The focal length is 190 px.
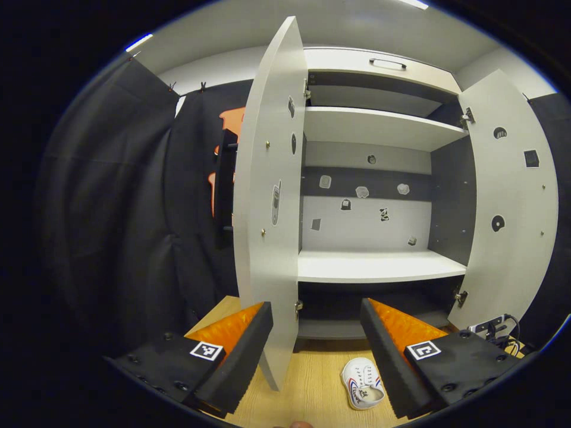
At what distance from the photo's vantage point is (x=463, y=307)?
0.234 meters

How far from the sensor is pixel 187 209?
0.885 meters

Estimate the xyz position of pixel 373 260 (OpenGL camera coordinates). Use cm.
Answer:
(22.4, -13.8, -43.8)

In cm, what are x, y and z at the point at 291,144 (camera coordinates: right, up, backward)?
(0.5, 11.4, -25.7)

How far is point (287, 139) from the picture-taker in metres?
0.236

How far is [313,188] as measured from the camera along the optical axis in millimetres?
573

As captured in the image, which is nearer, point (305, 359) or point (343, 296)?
point (305, 359)

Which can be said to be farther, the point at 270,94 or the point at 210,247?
the point at 210,247

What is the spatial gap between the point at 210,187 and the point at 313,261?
663 mm

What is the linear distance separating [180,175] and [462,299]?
1243 millimetres

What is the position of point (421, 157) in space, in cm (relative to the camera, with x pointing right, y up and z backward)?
(44.9, 22.5, -49.5)

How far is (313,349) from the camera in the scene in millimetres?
437

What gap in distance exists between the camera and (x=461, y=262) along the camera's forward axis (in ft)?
0.980

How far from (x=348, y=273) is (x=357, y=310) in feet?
0.778

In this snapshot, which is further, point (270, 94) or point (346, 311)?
point (346, 311)

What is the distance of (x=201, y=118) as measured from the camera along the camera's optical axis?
2.906ft

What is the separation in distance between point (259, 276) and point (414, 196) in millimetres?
575

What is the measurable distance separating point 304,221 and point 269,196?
16.07 inches

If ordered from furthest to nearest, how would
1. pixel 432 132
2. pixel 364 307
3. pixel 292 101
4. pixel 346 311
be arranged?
pixel 346 311 > pixel 432 132 > pixel 292 101 > pixel 364 307

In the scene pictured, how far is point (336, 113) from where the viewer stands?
372 mm

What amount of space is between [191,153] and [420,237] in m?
1.121

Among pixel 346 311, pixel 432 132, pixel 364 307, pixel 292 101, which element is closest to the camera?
pixel 364 307

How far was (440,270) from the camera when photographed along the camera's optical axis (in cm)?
30.2
